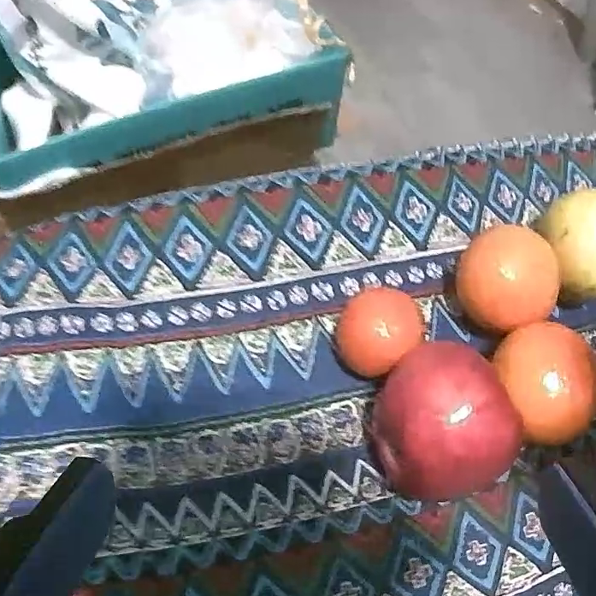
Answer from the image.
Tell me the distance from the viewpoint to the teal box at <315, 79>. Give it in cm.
roughly 46.6 cm

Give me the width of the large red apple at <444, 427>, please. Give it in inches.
roughly 2.6 in

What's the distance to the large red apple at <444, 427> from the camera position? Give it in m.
roughly 0.211 m

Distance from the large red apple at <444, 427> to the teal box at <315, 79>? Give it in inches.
roughly 14.8 in

